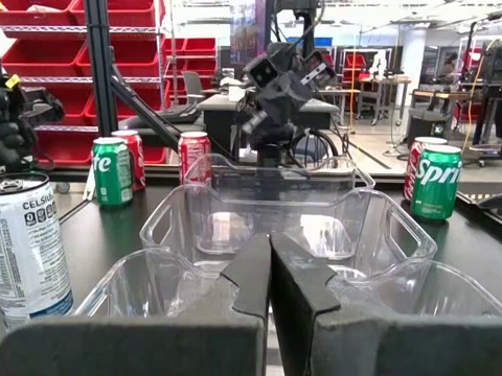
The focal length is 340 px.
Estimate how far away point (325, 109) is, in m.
1.143
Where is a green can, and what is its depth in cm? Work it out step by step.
Location: (439, 168)
Endpoints: (429, 218), (444, 145)
Span in pixels = sqrt((444 - 429)**2 + (218 - 145)**2) = 75 px
Actual span ~ 12.9 cm
Depth = focal length * actual span / span in pixels = 340 * 12.9 / 75 = 58.5 cm
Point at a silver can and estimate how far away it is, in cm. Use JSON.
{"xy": [14, 197], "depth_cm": 25.5}
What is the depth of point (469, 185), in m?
3.408
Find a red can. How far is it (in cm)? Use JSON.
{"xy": [130, 136], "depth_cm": 69.1}
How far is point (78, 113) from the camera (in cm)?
245.6
